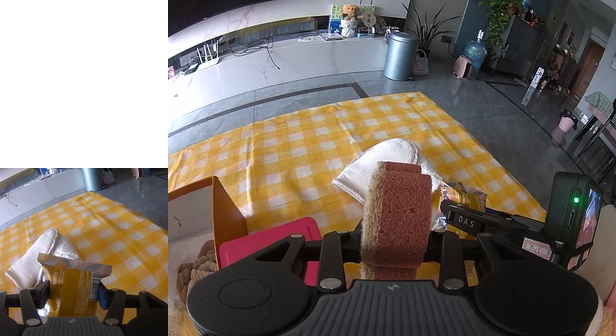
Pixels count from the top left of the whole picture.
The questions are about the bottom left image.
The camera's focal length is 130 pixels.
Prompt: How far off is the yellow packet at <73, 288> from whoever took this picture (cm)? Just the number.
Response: 11.2

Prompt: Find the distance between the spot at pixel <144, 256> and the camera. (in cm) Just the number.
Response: 25.6

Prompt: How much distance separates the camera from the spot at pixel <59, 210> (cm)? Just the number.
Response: 45.4

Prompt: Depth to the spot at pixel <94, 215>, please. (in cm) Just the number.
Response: 38.5

